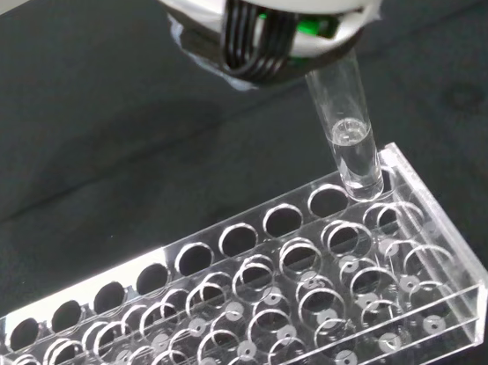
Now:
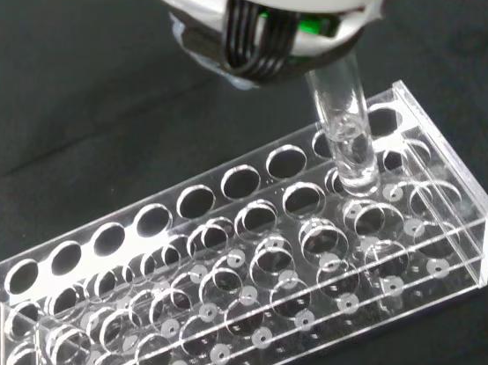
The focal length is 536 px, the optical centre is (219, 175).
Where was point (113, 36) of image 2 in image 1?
[114, 82]
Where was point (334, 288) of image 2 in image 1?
[331, 343]
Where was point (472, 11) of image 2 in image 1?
[464, 66]
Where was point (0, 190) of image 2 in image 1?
[1, 236]
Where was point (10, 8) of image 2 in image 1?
[14, 52]
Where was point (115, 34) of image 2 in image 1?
[117, 80]
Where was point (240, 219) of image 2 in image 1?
[238, 277]
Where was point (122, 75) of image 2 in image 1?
[123, 121]
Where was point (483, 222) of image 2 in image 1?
[476, 287]
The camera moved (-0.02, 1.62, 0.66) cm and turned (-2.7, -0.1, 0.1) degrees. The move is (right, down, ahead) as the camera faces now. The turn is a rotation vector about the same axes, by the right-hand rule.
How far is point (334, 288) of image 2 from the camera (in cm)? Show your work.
In image 1: (331, 343)
Lens distortion: small
Corrected for the turn = (331, 343) rotated by (2.7, 0.1, -0.1) degrees = (331, 316)
Parallax in y = 316 − 288 = 28 px
Pixels from centre = 316 − 175 = 141 px
Depth = (focal length × move down − pixels from centre × move ahead) / parallax = (536 × 1.62 − 141 × 0.66) / 28 = (868.32 − 93.06) / 28 = 775.26 / 28 = 27.7 cm
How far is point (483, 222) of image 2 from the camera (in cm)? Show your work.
In image 1: (476, 287)
Lens distortion: small
Corrected for the turn = (476, 287) rotated by (2.7, 0.1, -0.1) degrees = (475, 261)
Parallax in y = 261 − 222 = 39 px
Pixels from centre = 261 − 175 = 86 px
Depth = (focal length × move down − pixels from centre × move ahead) / parallax = (536 × 1.62 − 86 × 0.66) / 39 = (868.32 − 56.76) / 39 = 811.56 / 39 = 20.8 cm
